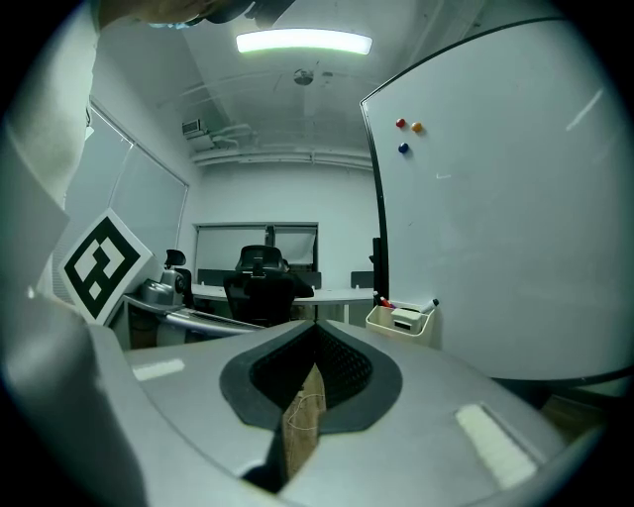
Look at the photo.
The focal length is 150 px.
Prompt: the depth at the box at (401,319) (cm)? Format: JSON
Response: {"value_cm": 22.7}

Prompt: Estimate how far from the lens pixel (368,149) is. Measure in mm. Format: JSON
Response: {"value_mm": 2145}

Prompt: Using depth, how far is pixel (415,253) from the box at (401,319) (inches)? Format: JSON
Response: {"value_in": 6.3}

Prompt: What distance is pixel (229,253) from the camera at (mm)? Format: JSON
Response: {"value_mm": 2160}

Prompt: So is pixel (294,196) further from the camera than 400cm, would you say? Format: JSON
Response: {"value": false}

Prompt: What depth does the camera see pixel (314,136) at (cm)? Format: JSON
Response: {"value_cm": 220.6}

